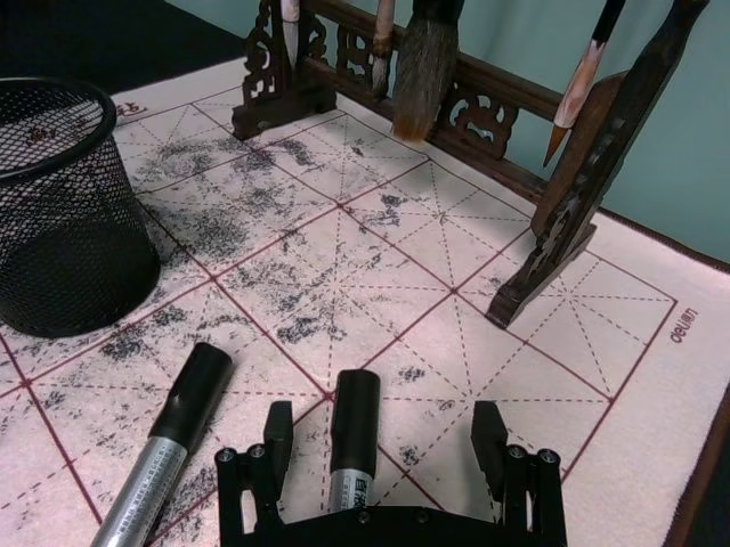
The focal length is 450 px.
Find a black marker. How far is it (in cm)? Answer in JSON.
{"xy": [176, 433], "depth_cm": 18.1}
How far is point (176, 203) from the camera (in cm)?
30.3
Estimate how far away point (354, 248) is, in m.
0.28
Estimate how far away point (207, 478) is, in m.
0.18
